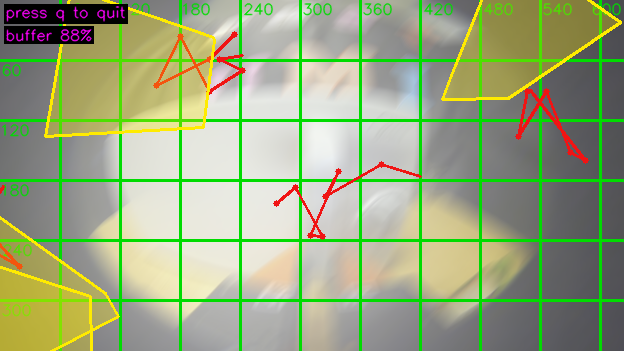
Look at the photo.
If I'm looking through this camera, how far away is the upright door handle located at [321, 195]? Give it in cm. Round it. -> 9
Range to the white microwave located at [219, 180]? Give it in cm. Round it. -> 11
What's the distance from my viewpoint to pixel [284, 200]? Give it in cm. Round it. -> 12
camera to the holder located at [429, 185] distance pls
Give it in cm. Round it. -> 43
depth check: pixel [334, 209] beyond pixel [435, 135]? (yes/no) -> No
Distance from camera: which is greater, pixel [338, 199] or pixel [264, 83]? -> pixel [264, 83]
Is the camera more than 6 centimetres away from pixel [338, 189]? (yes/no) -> Yes
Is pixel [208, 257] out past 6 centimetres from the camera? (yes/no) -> Yes
